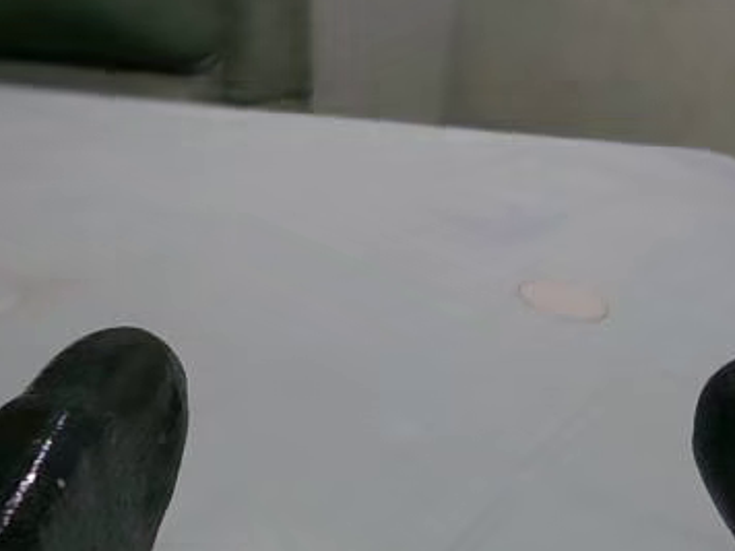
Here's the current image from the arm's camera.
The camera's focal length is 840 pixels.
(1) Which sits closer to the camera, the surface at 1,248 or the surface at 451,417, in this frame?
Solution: The surface at 451,417
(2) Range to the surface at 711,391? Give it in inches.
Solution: 3.9in
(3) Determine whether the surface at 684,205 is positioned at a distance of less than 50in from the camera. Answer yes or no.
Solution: Yes
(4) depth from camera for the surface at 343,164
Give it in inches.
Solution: 31.2in
